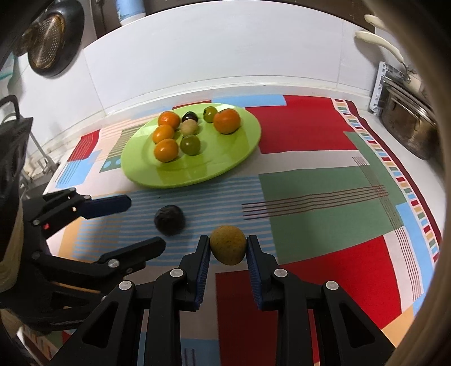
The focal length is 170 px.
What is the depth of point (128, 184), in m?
0.218
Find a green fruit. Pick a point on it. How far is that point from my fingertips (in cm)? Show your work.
Where the fingertips would meet: at (229, 241), depth: about 12.9 cm
Green fruit: at (190, 144), depth: about 21.8 cm
Forward = object depth - fingertip depth = 21.8 - 12.9 = 8.9 cm
Right of the fingertips: about -5.1 cm
Down from the fingertips: about -10.2 cm
Total distance = sqrt(forward^2 + right^2 + down^2) = sqrt(8.9^2 + (-5.1)^2 + (-10.2)^2) = 14.5 cm
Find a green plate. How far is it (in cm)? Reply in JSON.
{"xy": [221, 153], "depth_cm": 22.8}
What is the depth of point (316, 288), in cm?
6.6
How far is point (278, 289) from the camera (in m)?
0.070
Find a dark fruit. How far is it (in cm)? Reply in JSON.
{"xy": [169, 218], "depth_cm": 15.1}
